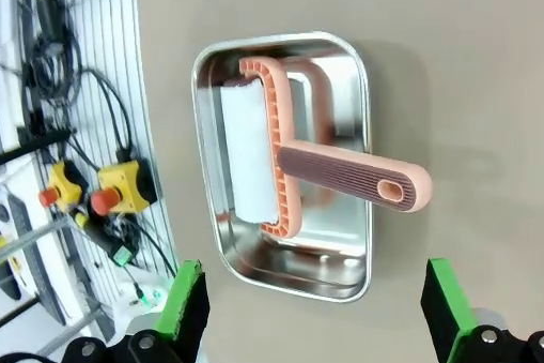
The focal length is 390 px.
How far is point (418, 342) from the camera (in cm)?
32.0
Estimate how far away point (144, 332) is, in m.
0.09
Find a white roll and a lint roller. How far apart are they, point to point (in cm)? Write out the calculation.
White roll: pixel (244, 111), depth ≈ 26.6 cm
Lint roller: pixel (268, 159), depth ≈ 27.1 cm
Difference across the image ≈ 3.7 cm
Depth difference = 27.1 − 26.6 = 0.5 cm
Straight-line distance = √(difference across the image² + depth difference²) = √(3.7² + 0.5²) = 3.7 cm
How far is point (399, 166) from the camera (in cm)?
19.1
